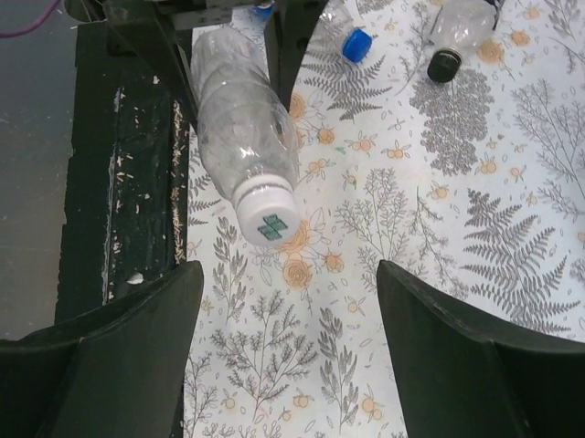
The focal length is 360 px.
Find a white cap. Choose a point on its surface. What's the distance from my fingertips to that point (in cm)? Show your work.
Where the fingertips would meet: at (289, 269), depth ≈ 14.9 cm
White cap: at (267, 212), depth ≈ 16.5 cm
Forward = object depth - fingertip depth = 16.5 - 14.9 = 1.6 cm
Right of the fingertips ≈ -1.0 cm
Down from the fingertips ≈ -2.4 cm
Straight-line distance = √(forward² + right² + down²) = √(1.6² + (-1.0)² + (-2.4)²) = 3.1 cm
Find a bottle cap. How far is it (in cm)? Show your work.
Position in the image: (445, 61)
Edges: (431, 60), (456, 72)
Span in pixels = √((456 - 431)² + (72 - 60)²) = 28 px
Actual span ≈ 2.8 cm
Depth = focal length × actual span / span in pixels = 360 × 2.8 / 28 = 36.0 cm
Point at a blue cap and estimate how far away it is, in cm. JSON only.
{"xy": [358, 43], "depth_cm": 37.1}
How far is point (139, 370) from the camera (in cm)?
8.9
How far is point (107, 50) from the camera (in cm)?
44.8
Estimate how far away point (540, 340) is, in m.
0.070
